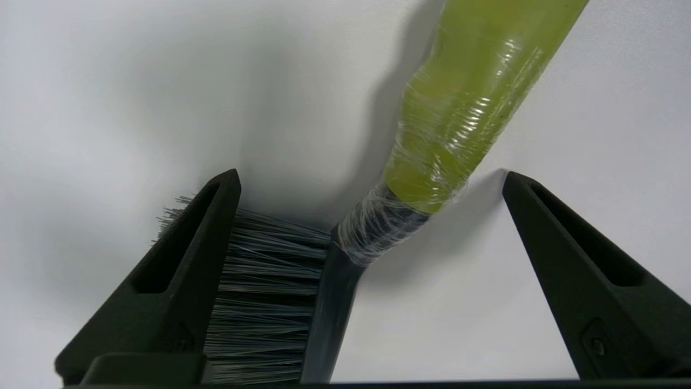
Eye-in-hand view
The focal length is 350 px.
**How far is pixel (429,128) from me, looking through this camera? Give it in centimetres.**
9.0

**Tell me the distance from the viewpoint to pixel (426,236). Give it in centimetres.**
14.6

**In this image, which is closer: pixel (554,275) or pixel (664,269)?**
pixel (554,275)

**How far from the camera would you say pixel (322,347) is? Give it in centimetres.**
12.6

